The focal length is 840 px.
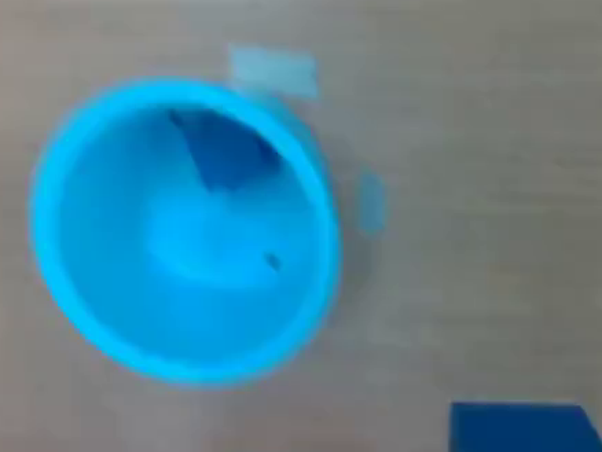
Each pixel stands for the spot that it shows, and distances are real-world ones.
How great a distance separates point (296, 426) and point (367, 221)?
100 millimetres

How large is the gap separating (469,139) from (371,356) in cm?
10.2

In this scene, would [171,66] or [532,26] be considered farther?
[171,66]

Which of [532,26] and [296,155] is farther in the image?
[532,26]

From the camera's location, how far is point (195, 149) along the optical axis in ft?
1.044

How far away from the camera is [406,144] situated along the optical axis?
33.2 cm

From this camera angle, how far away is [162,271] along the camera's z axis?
1.124 ft

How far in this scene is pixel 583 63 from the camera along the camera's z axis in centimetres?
31.6

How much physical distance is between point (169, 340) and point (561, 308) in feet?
0.526

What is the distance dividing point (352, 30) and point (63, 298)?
14.4cm

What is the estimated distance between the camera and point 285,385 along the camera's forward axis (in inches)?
14.49

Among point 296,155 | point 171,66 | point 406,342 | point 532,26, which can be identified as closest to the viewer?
point 296,155

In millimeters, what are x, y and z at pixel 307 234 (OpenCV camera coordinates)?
(2, 3, 337)

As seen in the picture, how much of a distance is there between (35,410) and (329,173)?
171 mm

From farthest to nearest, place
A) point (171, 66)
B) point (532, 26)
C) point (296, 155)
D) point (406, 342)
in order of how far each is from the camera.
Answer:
point (406, 342)
point (171, 66)
point (532, 26)
point (296, 155)

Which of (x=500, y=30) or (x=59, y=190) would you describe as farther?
(x=500, y=30)

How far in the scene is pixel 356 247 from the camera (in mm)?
347

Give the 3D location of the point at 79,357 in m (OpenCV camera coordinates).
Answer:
(-0.096, 0.057, 0.375)

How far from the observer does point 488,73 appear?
32.1 cm

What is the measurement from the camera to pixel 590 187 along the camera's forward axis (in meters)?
0.329

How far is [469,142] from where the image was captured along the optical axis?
329 mm

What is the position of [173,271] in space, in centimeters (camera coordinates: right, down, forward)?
(-5.2, 1.9, 34.7)

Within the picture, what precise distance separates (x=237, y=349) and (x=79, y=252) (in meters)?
0.064
